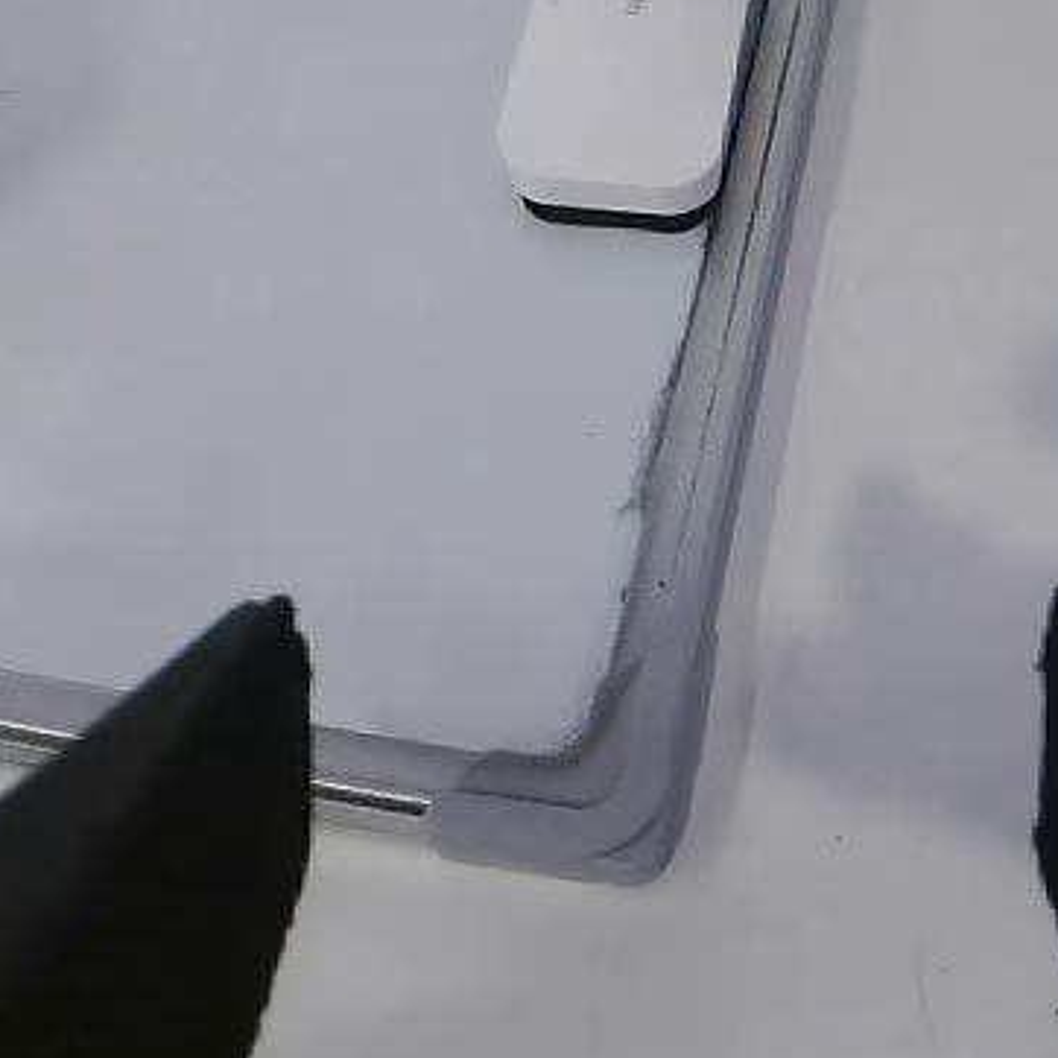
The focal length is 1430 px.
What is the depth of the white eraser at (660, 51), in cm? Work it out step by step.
True size ≈ 6.4 cm
Opposite edges: (528, 28), (741, 66)
Apparent size = √((741 − 528)² + (66 − 28)²) = 216 px
Depth = focal length × true size ÷ apparent size = 1430 × 6.4 ÷ 216 = 42.4 cm
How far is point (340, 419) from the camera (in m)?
0.373
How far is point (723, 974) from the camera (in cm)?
29.9
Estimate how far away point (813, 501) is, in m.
0.363
